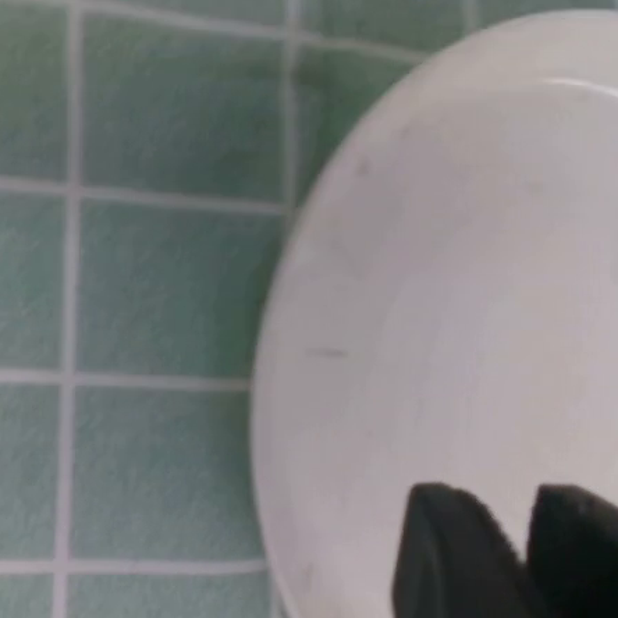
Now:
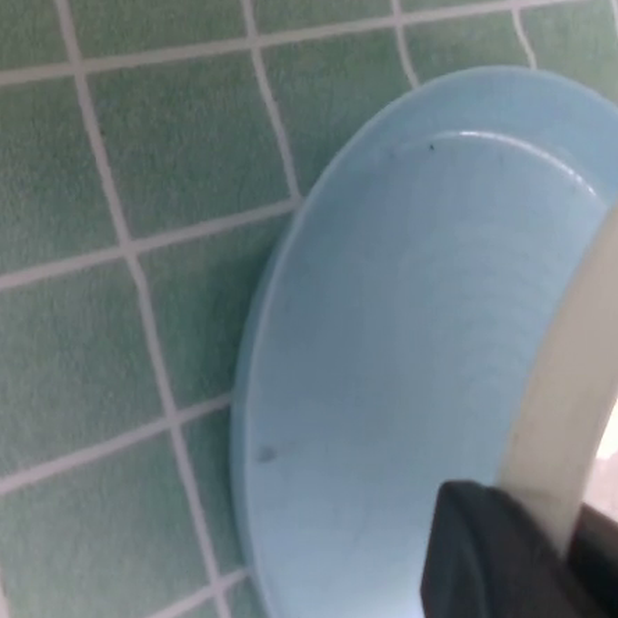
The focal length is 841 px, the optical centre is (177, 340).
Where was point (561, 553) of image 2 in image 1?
on the gripper
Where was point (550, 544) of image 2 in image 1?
on the gripper
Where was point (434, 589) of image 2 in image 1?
on the gripper
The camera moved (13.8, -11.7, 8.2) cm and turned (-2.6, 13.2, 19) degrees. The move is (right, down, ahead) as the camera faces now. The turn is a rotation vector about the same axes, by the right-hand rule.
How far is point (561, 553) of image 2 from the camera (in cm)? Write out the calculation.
Match in image 1: it moves with the camera, so can't triangulate
Depth by eye: about 9.5 cm
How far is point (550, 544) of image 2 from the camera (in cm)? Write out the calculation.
Match in image 1: it moves with the camera, so can't triangulate
Depth by eye: about 9.6 cm
